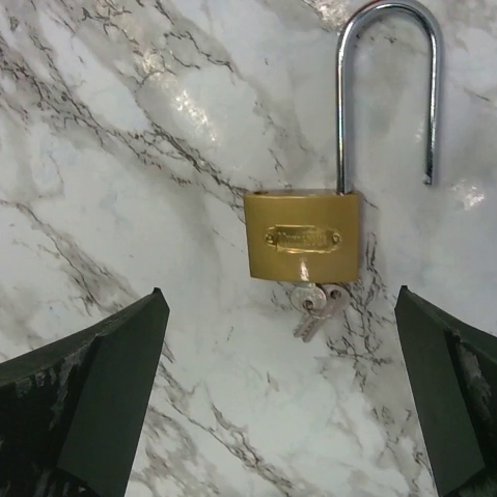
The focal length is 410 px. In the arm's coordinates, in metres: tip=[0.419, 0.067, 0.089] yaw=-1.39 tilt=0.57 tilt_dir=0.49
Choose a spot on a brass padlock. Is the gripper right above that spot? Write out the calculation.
Brass padlock: pixel (304, 232)
Where the gripper would land: (306, 251)
Error right in the picture ≈ -0.001 m
Error up in the picture ≈ 0.010 m
Picture right, in the arm's axes = (cos(yaw), sin(yaw)) = (cos(-1.39), sin(-1.39)) = (0.180, -0.984)
Picture up, in the arm's axes = (-sin(yaw), cos(yaw)) = (0.984, 0.180)
Move = error right × picture right + error up × picture up = -0.001 × (0.180, -0.984) + 0.010 × (0.984, 0.180) = (0.010, 0.003) m
Target = tip + move = (0.419, 0.067) + (0.010, 0.003) = (0.429, 0.070) m
Distance to move = √(0.010² + 0.003²) = 0.010 m
Lined up (within 0.02 m)? 0.010 < 0.02, so yes
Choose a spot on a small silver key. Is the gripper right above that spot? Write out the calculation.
Small silver key: pixel (336, 294)
Where the gripper would land: (306, 251)
Error right in the picture ≈ 0.014 m
Error up in the picture ≈ -0.028 m
Picture right, in the arm's axes = (cos(yaw), sin(yaw)) = (cos(-1.39), sin(-1.39)) = (0.180, -0.984)
Picture up, in the arm's axes = (-sin(yaw), cos(yaw)) = (0.984, 0.180)
Move = error right × picture right + error up × picture up = 0.014 × (0.180, -0.984) + (-0.028) × (0.984, 0.180) = (-0.025, -0.019) m
Target = tip + move = (0.419, 0.067) + (-0.025, -0.019) = (0.394, 0.048) m
Distance to move = √((-0.025)² + (-0.019)²) = 0.031 m
Lined up (within 0.02 m)? 0.031 ≥ 0.02, so no
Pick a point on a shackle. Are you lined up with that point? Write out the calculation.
Shackle: pixel (429, 20)
Where the gripper would land: (306, 251)
Error right in the picture ≈ 0.050 m
Error up in the picture ≈ 0.103 m
Picture right, in the arm's axes = (cos(yaw), sin(yaw)) = (cos(-1.39), sin(-1.39)) = (0.180, -0.984)
Picture up, in the arm's axes = (-sin(yaw), cos(yaw)) = (0.984, 0.180)
Move = error right × picture right + error up × picture up = 0.050 × (0.180, -0.984) + 0.103 × (0.984, 0.180) = (0.110, -0.031) m
Target = tip + move = (0.419, 0.067) + (0.110, -0.031) = (0.529, 0.036) m
Distance to move = √(0.110² + (-0.031)²) = 0.114 m
Lined up (within 0.02 m)? 0.114 ≥ 0.02, so no
